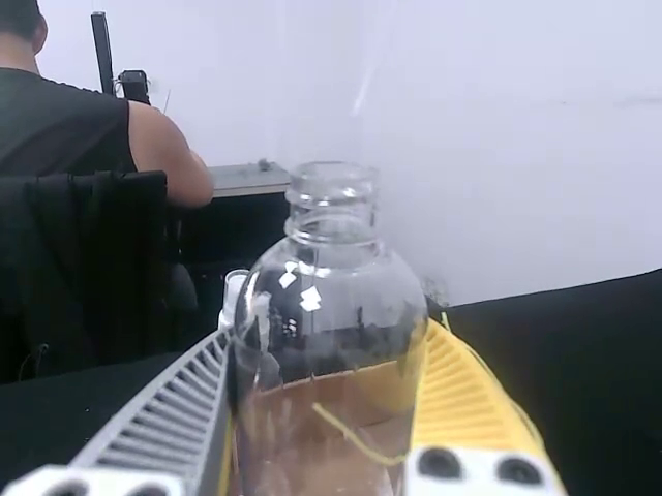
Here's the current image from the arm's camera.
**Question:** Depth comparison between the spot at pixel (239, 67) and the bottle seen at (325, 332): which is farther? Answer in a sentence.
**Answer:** Of the spot at pixel (239, 67) and the bottle seen at (325, 332), the one sitting further away is the spot at pixel (239, 67).

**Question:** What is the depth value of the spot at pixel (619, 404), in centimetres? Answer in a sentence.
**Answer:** The distance between the lens and the spot at pixel (619, 404) is 38.6 centimetres.

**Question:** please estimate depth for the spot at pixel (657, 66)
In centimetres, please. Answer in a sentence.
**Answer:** The spot at pixel (657, 66) lies at roughly 69.1 centimetres from the camera.

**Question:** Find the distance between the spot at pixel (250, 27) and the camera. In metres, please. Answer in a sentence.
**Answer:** Measured from the camera, the spot at pixel (250, 27) is 1.790 metres away.

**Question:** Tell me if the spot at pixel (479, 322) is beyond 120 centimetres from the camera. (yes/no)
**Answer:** no

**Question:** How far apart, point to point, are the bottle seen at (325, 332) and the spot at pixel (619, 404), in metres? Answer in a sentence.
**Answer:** A straight line from the bottle seen at (325, 332) to the spot at pixel (619, 404) would be 0.394 metres long.

